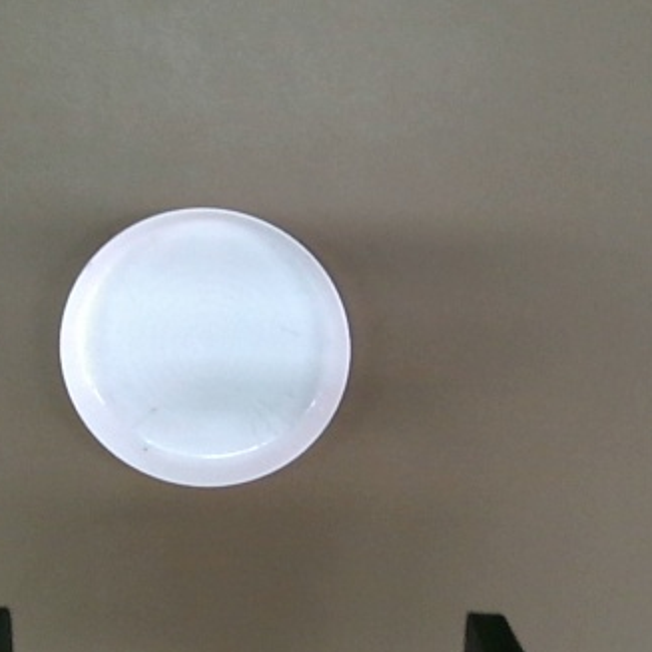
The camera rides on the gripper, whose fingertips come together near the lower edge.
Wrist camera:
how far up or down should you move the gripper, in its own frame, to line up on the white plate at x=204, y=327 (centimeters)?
up by 3.5

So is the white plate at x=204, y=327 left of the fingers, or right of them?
left

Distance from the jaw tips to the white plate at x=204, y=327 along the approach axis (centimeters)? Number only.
34.5

